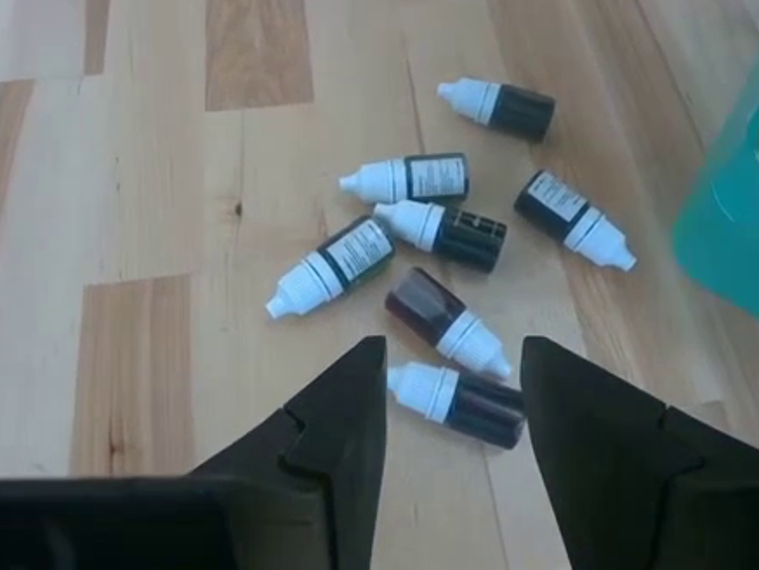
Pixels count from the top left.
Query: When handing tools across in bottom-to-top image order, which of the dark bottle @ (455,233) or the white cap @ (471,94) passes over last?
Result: the white cap
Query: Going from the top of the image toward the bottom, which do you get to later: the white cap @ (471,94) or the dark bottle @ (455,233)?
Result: the dark bottle
